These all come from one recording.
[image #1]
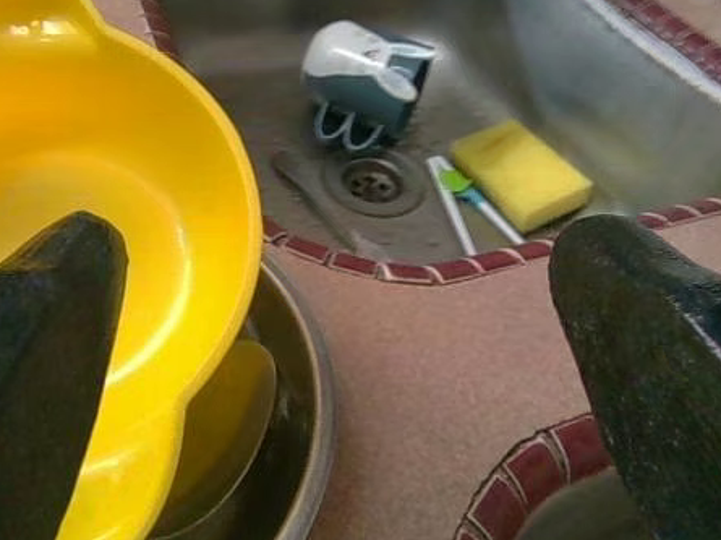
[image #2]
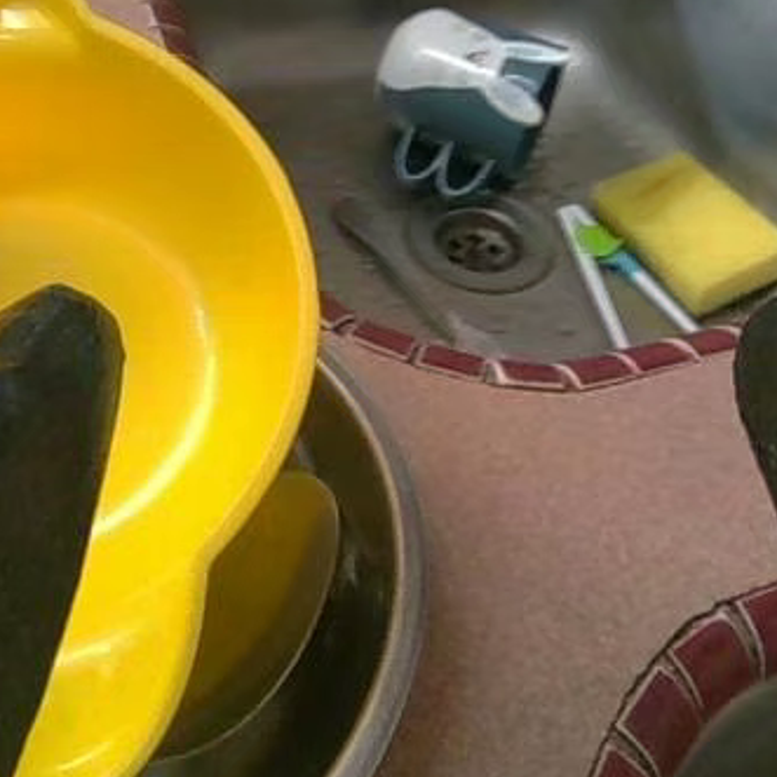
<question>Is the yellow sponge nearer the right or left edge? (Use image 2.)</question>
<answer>right</answer>
